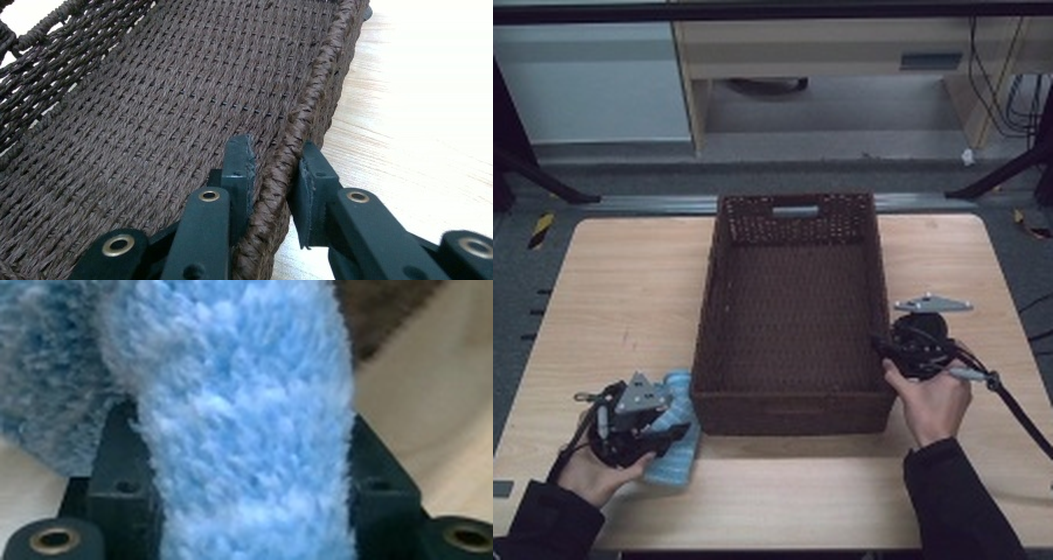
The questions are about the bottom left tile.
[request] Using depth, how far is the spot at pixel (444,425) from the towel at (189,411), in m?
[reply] 0.107 m
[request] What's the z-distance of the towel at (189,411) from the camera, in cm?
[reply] 7.5 cm
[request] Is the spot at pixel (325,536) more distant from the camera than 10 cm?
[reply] no
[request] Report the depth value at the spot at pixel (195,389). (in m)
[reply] 0.076 m
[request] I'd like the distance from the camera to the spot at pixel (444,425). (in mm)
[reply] 165 mm
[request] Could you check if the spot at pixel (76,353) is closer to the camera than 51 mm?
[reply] no
